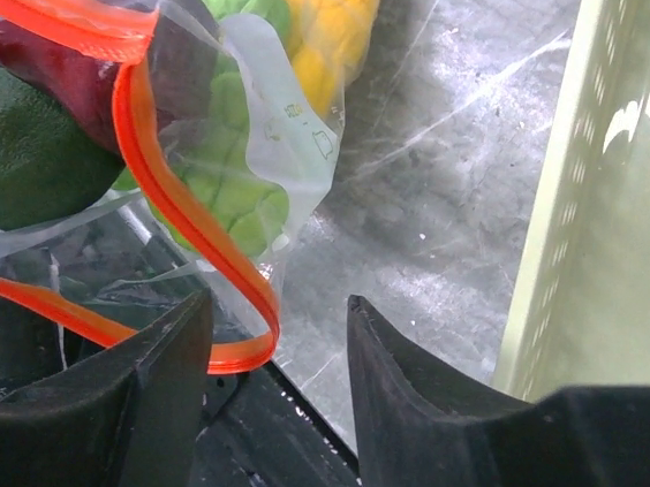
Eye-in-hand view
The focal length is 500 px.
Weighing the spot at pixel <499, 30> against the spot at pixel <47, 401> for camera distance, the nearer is the spot at pixel <47, 401>.
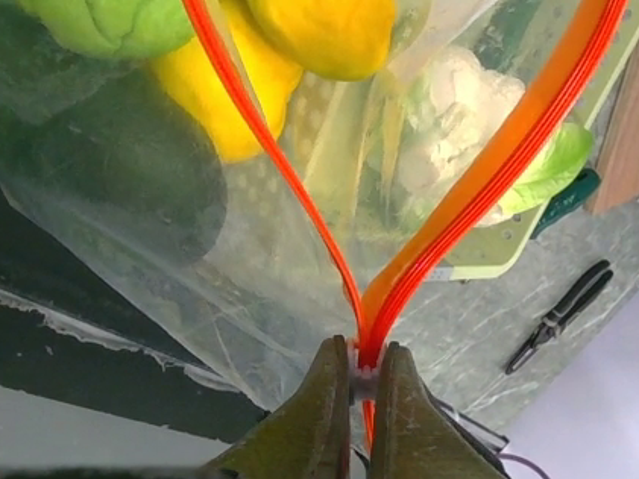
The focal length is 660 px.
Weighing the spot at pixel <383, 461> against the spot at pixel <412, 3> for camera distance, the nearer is the spot at pixel <383, 461>.
